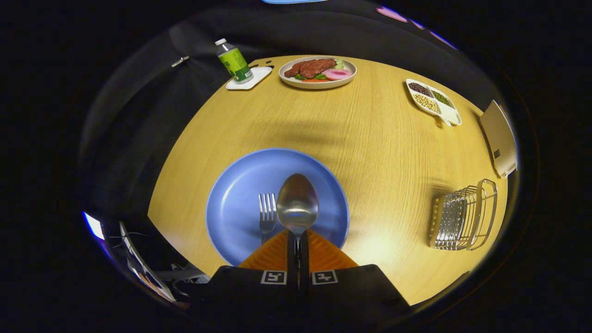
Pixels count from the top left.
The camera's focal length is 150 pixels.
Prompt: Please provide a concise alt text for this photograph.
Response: A gripper holds a spoon above a tabletop set with a plate, a fork, dishes of food, a bottle and a wire basket.

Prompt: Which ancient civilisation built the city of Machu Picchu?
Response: Machu Picchu was built by the Inca civilisation in the fifteenth century.

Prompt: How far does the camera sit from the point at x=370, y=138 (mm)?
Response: about 223 mm

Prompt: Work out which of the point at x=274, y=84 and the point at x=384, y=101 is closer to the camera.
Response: the point at x=384, y=101

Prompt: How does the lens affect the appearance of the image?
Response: The lens produces strong fisheye distortion, with curved edges and black areas around the view.

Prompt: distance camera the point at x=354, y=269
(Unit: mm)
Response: about 64 mm

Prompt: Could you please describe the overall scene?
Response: A wide-angle view looks across a light wood-coloured tabletop, with a gripper holding a metal spoon over a blue plate and a fork. Towards the far side are a bottle with a green label, an oval plate of food and a white divided dish. A metal wire basket and a pale, flat-sided object are on the right, and the surroundings are largely dark.

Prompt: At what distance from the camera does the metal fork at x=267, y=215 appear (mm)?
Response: about 201 mm

